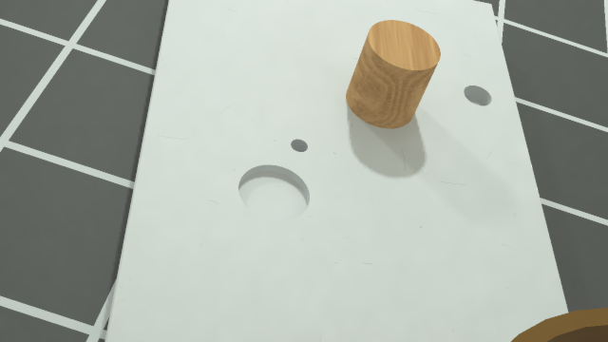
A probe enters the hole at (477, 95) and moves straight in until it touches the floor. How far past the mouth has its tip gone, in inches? ~0.2 inches
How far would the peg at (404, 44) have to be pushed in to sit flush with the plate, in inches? ~1.1 inches
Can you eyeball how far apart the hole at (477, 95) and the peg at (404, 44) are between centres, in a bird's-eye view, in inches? ~1.7 inches
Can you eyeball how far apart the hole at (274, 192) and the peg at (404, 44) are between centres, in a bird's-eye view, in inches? ~2.5 inches
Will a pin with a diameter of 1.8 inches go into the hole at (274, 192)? no
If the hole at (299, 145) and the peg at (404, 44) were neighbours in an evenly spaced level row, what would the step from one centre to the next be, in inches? ~1.6 inches
